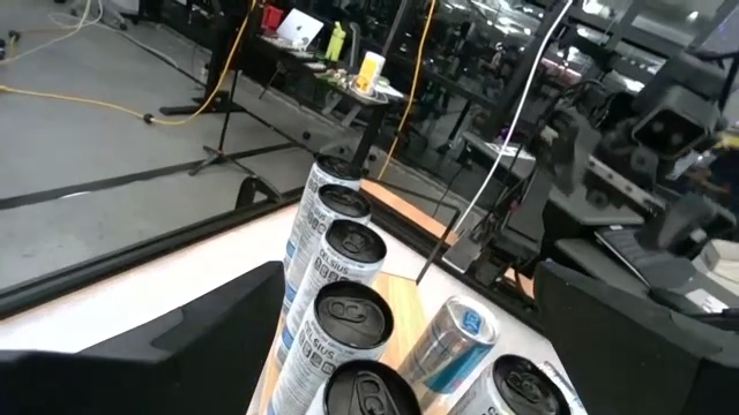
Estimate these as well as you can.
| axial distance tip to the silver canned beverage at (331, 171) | 29.7 centimeters |
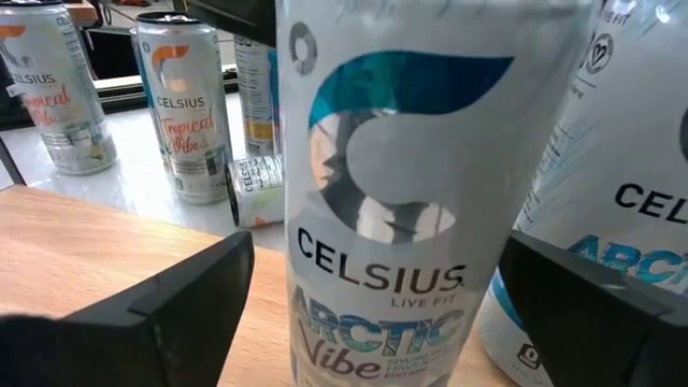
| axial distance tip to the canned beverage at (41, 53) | 21.4 centimeters |
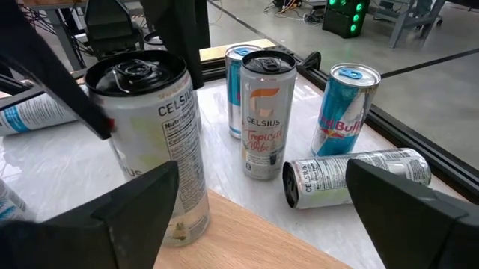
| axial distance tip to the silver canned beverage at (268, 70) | 14.5 centimeters |
